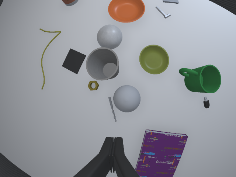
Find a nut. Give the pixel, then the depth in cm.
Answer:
(90, 84), 33.8 cm

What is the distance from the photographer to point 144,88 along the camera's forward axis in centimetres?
33.2

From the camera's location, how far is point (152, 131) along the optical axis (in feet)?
1.074

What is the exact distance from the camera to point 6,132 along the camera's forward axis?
40.2 centimetres

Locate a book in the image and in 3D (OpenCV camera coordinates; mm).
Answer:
(160, 153), at (118, 188, 309)

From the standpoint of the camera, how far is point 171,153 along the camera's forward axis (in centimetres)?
30.6

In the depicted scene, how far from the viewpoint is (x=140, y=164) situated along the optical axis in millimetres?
316

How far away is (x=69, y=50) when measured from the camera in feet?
1.158

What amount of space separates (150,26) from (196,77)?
0.196m

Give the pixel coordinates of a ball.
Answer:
[127,98]

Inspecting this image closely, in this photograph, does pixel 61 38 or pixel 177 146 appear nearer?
pixel 177 146

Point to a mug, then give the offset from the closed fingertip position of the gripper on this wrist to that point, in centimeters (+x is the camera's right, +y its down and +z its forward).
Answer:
[207,79], offset (25.0, -7.5, 18.7)

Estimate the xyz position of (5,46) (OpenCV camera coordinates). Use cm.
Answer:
(-53.6, -19.6, 39.8)

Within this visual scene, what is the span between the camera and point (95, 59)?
0.270 m

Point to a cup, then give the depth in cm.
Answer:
(102,64), 32.3 cm

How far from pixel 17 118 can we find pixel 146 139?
49.2 centimetres

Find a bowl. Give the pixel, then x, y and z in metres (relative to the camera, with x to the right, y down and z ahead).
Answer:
(154, 59), at (0.098, -0.079, 0.324)

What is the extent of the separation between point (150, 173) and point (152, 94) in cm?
24.5

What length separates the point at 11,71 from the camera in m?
0.390

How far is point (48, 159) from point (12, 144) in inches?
9.26

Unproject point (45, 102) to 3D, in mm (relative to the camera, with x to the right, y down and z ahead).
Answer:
(-242, 47, 368)
